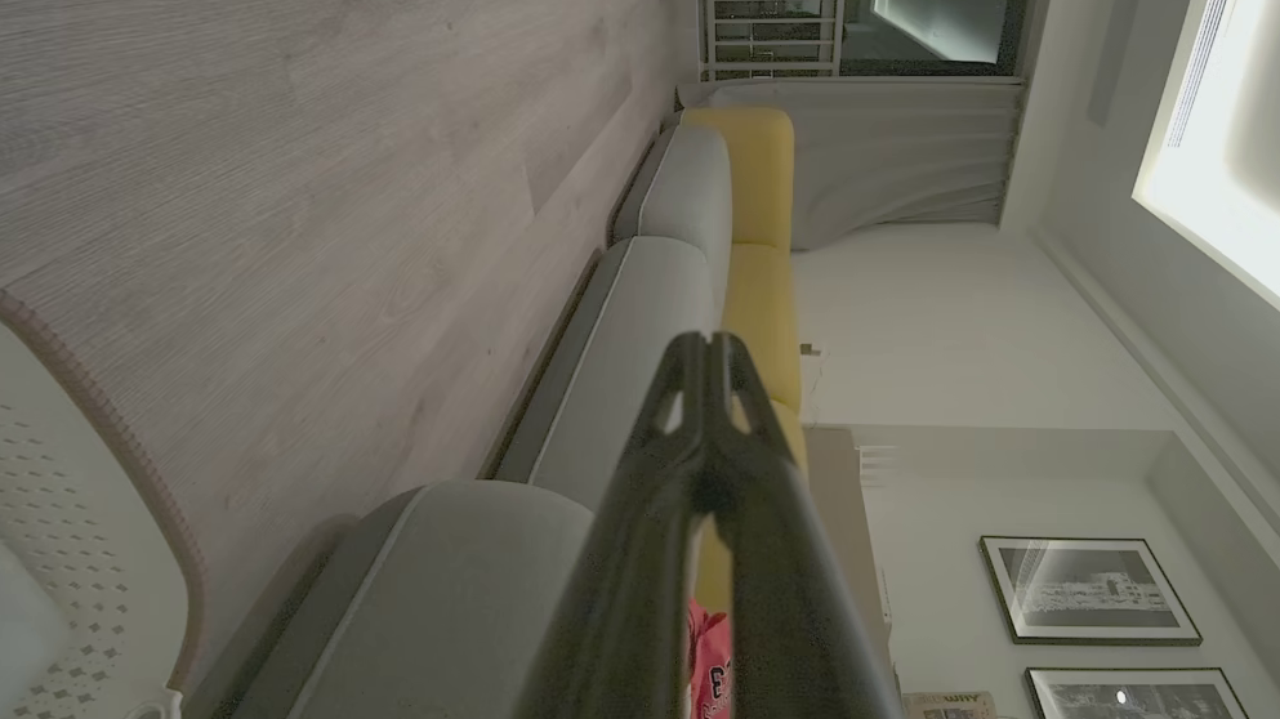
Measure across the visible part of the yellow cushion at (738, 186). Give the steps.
Actual span ~ 67.5 cm
Edges: (738, 108), (738, 242)
Span in the image = 242 - 108 = 134 px
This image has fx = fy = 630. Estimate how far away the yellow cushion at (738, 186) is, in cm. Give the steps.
Distance from the camera = focal length * actual span / span in the image = 630 * 67.5 / 134 = 317.4 cm
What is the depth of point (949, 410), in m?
2.655
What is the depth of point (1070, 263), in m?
3.731
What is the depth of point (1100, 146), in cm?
362.2
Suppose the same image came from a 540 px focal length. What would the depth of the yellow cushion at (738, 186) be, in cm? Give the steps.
Distance from the camera = focal length * actual span / span in the image = 540 * 67.5 / 134 = 272.0 cm
